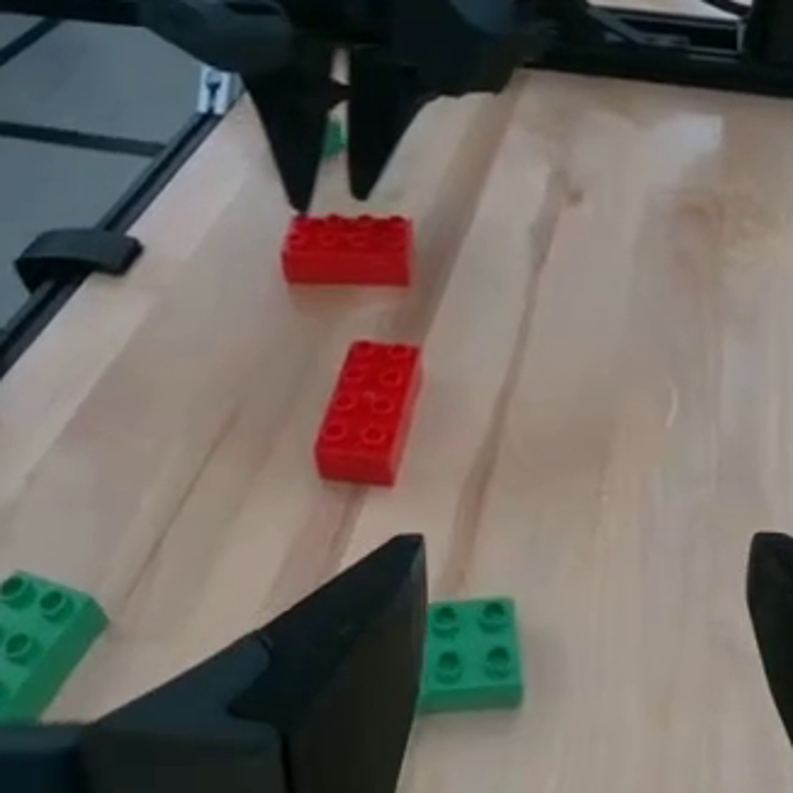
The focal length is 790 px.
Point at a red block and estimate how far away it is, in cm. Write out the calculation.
Position in the image: (363, 436)
Endpoints: (331, 402), (409, 421)
Apparent size = √((409 - 331)² + (421 - 402)²) = 80 px
Real size ≈ 3.4 cm
Depth = focal length × real size / apparent size = 790 × 3.4 / 80 = 33.6 cm
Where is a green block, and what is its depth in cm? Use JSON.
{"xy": [1, 672], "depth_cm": 24.9}
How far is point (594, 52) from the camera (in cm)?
54.5
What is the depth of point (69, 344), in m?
0.37
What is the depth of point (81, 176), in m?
2.02
